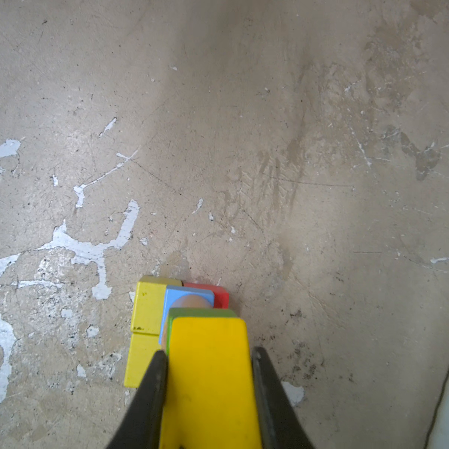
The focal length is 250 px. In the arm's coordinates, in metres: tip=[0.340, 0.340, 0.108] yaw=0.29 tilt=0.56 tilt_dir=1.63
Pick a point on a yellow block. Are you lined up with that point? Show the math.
Yellow block: at (210, 406)
Spot straight below the gripper: (200, 366)
Error right in the picture: about 0.001 m
Error up in the picture: about -0.006 m
Picture right, in the arm's axes = (cos(yaw), sin(yaw)) = (cos(0.29), sin(0.29)) = (0.958, 0.286)
Picture up, in the arm's axes = (-sin(yaw), cos(yaw)) = (-0.286, 0.958)
Move = error right * picture right + error up * picture up = 0.001 * (0.958, 0.286) + (-0.006) * (-0.286, 0.958) = (0.003, -0.005) m
Goal = tip + move = (0.340, 0.340) + (0.003, -0.005) = (0.343, 0.335) m
Distance to move = sqrt(0.003^2 + (-0.005)^2) = 0.006 m
Lined up (within 0.02 m)? 0.006 < 0.02, so yes
